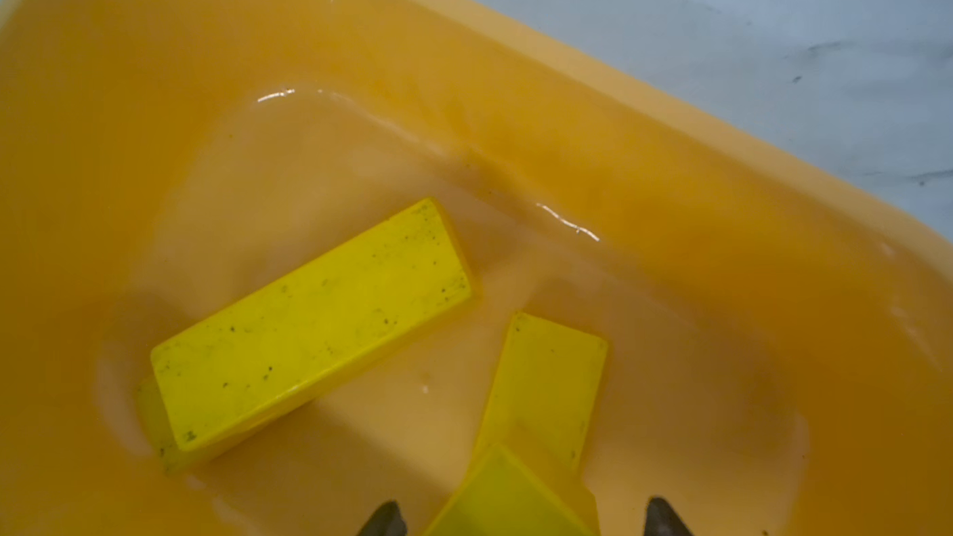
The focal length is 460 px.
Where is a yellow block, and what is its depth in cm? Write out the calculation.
Position in the image: (255, 360)
Opposite edges: (166, 409), (457, 249)
Span in the image = sqrt((457 - 166)^2 + (409 - 249)^2) = 332 px
True span ≈ 9.0 cm
Distance from the camera = focal length * true span / span in the image = 460 * 9.0 / 332 = 12.5 cm
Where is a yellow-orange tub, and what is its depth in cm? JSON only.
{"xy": [214, 89], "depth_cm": 15.4}
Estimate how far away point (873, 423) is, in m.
0.11
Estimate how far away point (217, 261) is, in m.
0.16
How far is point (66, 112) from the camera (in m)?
0.13
